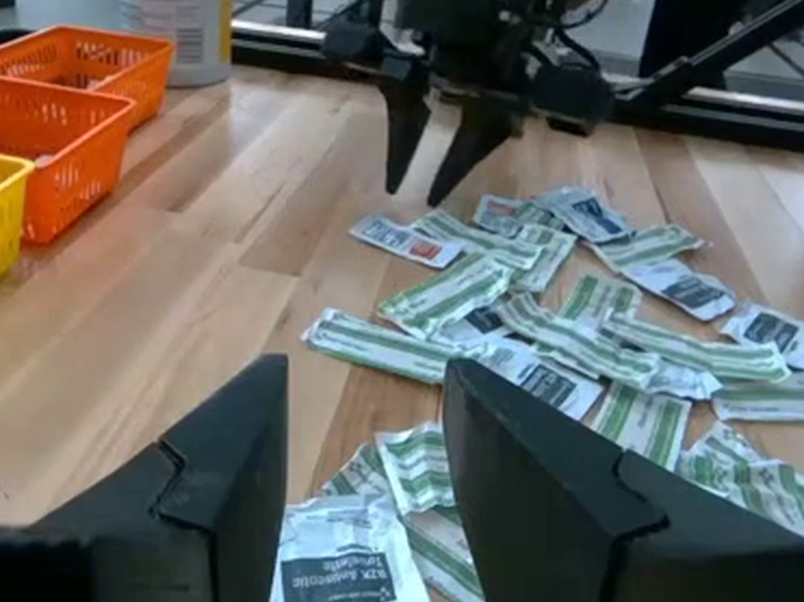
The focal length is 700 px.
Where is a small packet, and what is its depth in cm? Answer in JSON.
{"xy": [685, 286], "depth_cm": 41.4}
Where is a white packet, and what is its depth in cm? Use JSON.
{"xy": [378, 230], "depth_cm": 45.2}
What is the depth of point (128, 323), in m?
0.35
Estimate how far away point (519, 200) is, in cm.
50.1
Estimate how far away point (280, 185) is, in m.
0.50
